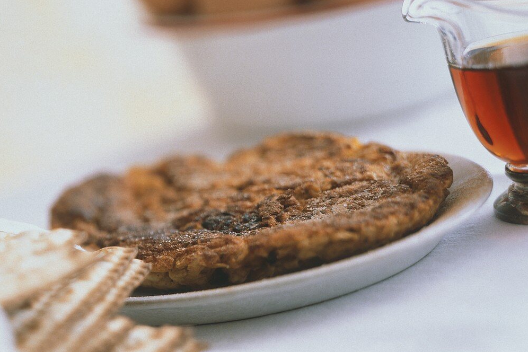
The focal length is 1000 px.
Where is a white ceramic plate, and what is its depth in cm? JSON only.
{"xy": [324, 274], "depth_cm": 47.5}
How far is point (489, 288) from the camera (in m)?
0.484
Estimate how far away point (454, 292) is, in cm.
48.8
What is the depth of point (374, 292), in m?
0.506
